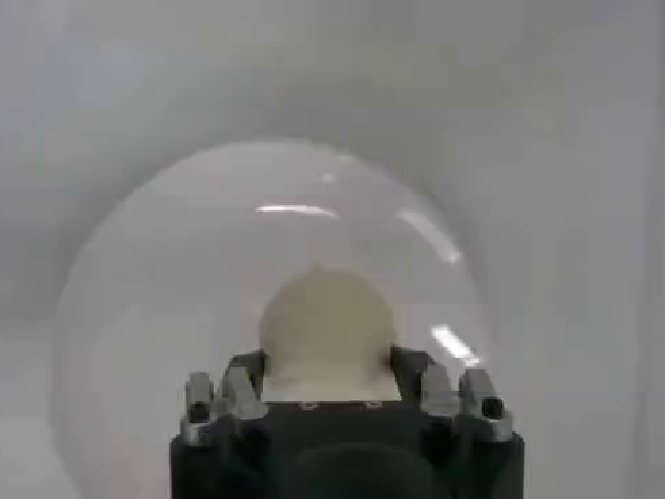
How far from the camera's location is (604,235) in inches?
16.10

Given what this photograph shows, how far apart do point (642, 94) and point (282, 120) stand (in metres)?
0.343

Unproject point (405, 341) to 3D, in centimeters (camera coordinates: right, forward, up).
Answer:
(5.6, 34.5, -7.1)

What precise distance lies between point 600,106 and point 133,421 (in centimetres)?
46.5

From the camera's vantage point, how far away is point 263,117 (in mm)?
324

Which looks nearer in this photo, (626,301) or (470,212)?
(470,212)

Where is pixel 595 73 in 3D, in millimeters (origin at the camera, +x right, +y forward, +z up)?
(236, 410, 158)

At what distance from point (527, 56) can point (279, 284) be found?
0.291 m

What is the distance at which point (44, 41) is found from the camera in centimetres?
28.3

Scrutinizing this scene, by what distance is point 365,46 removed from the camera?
0.348m

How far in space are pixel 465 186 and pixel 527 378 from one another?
6.82 inches

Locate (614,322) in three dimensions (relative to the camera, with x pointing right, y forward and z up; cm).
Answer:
(25.6, 41.1, -6.6)

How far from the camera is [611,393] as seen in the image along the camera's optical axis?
410 mm

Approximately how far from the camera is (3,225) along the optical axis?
0.274 m

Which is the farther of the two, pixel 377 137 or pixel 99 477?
pixel 377 137

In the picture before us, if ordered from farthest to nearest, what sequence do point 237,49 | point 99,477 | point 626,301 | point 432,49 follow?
point 626,301
point 432,49
point 237,49
point 99,477

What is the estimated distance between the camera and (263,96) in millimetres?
325

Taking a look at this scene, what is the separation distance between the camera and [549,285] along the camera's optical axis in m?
0.392

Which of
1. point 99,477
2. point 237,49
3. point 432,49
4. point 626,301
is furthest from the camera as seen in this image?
point 626,301

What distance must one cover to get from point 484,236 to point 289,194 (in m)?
0.170

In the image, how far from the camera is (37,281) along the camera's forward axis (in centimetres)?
27.9

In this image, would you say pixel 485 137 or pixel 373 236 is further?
pixel 485 137

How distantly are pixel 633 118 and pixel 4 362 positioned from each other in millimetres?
548
